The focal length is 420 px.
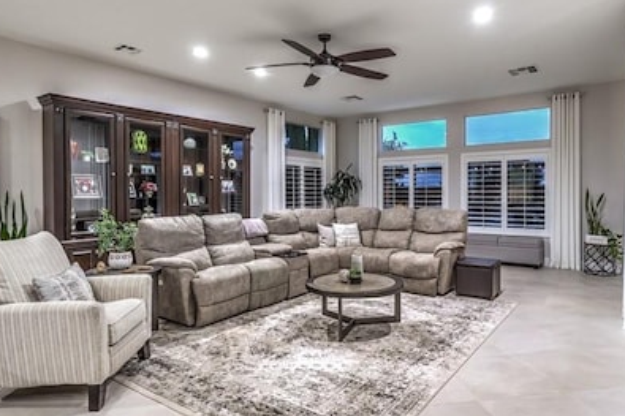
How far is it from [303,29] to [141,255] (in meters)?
2.74

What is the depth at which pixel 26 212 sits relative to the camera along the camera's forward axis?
4.71 meters

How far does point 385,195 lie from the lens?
866cm

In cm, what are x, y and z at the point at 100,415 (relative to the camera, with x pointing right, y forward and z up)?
(-119, 246, -116)

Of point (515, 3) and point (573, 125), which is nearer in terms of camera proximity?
point (515, 3)

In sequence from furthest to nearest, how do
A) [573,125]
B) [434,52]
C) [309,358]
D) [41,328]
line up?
1. [573,125]
2. [434,52]
3. [309,358]
4. [41,328]

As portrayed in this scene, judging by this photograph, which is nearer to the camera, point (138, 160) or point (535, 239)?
point (138, 160)

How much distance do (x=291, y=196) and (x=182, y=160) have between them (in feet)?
9.28

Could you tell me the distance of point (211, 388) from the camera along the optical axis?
2.72 meters

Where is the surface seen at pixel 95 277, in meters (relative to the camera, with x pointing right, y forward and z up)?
(-1.61, 3.24, -0.52)

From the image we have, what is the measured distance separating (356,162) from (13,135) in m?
5.96

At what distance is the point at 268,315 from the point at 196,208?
2.39 meters

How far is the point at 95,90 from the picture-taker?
526cm

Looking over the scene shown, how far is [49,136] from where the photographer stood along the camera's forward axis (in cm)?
465

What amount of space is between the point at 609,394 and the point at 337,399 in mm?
1674

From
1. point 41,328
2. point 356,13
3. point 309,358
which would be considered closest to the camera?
point 41,328

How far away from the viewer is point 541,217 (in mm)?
6975

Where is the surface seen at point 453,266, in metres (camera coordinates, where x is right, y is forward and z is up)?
(1.73, 5.11, -0.71)

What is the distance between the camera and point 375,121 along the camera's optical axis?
855 centimetres

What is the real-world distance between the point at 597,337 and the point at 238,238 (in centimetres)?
374

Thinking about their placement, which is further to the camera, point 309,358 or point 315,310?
point 315,310

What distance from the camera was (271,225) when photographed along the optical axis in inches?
235

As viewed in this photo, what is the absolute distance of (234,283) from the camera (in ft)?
13.8
